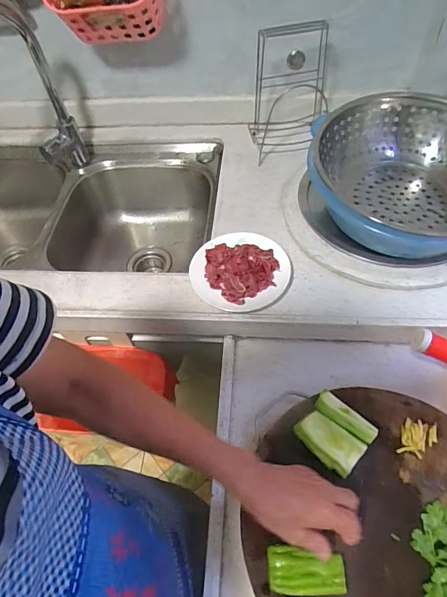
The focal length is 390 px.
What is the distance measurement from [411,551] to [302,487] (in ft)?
0.525

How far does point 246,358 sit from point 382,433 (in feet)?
0.717

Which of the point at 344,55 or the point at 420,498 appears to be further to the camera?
the point at 344,55

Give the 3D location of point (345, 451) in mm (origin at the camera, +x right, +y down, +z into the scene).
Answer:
(147, 184, 469)

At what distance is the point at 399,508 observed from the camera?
1.460 ft

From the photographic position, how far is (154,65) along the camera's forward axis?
33.61 inches

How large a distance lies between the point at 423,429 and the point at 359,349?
0.156 meters

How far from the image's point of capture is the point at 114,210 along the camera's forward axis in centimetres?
100.3

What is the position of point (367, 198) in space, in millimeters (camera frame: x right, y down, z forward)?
(254, -176, 686)

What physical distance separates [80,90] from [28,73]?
11.0cm

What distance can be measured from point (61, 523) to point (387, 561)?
36.9 cm

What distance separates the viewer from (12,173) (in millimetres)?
1030

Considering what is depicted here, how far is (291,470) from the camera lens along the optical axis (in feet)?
1.315

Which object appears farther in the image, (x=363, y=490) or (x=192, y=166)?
(x=192, y=166)

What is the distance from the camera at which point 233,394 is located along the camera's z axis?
0.585 m

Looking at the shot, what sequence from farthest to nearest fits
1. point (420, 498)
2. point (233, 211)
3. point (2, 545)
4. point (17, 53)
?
1. point (17, 53)
2. point (233, 211)
3. point (420, 498)
4. point (2, 545)

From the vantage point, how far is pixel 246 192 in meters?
0.790

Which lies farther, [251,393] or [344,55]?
[344,55]

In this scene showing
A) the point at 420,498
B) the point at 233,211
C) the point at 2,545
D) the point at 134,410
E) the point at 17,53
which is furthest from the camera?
the point at 17,53

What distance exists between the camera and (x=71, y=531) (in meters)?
0.227

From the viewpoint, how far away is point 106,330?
25.93 inches

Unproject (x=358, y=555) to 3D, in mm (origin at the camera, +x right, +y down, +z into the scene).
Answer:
(149, 283, 428)

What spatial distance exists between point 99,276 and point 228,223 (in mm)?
261
